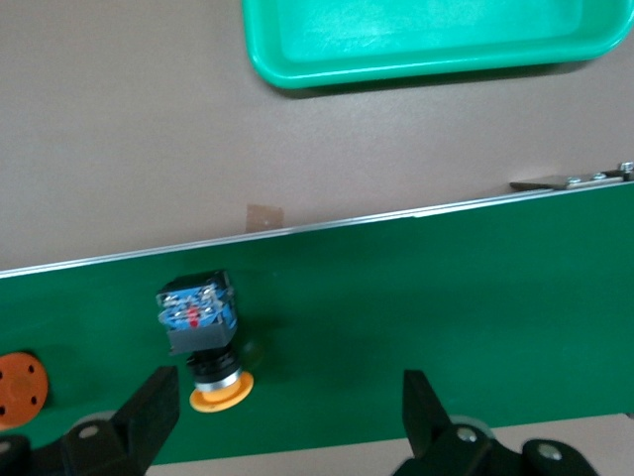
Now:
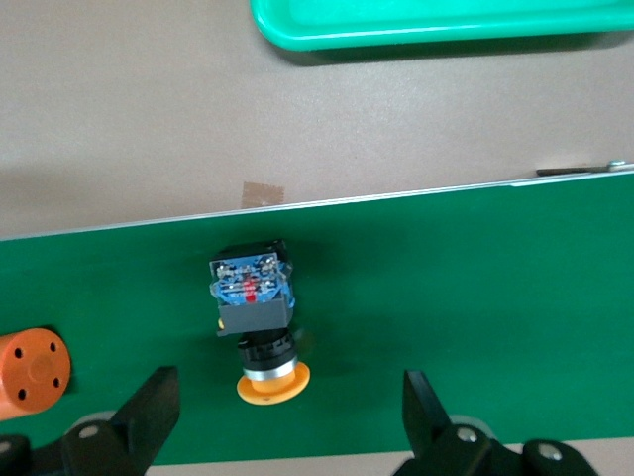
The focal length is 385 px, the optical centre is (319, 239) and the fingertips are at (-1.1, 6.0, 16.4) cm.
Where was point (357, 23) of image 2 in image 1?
[342, 59]
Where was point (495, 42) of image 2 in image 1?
[468, 71]
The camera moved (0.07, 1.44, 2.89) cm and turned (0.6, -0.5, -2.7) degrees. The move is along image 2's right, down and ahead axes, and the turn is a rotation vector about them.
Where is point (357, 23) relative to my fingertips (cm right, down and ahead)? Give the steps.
Match in image 1: (342, 59)
Lens distortion: small
With the camera's turn undone = (342, 59) rotated by (-0.6, 0.5, 2.7) degrees = (354, 65)
Disparity in y = 65 - 23 = 42 px
Pixels from centre = 65 - 239 = -174 px
Depth = (focal length * move down - pixels from centre * move ahead) / disparity = (385 * 1.44 - (-174) * 2.89) / 42 = (554.4 - (-502.86)) / 42 = 1057.26 / 42 = 25.2 cm
Right of the camera ≈ 2.5 cm
Down from the camera ≈ -14.3 cm
Offset = (right, down, depth) - fingertips = (2.5, -14.3, 25.2) - (-1.1, 6.0, 16.4) = (3.6, -20.3, 8.8) cm
Between the fingers? no
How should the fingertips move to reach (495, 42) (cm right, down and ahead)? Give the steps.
Match in image 1: (468, 71)
Lens distortion: small
With the camera's turn undone = (468, 71) rotated by (-0.6, 0.5, 2.7) degrees = (479, 82)
Disparity in y = 82 - 42 = 40 px
Pixels from centre = 82 - 239 = -157 px
Depth = (focal length * move down - pixels from centre * move ahead) / disparity = (385 * 1.44 - (-157) * 2.89) / 40 = (554.4 - (-453.73)) / 40 = 1008.13 / 40 = 25.2 cm
Right of the camera ≈ 11.7 cm
Down from the camera ≈ -13.1 cm
Offset = (right, down, depth) - fingertips = (11.7, -13.1, 25.2) - (-1.1, 6.0, 16.4) = (12.8, -19.1, 8.8) cm
Between the fingers? no
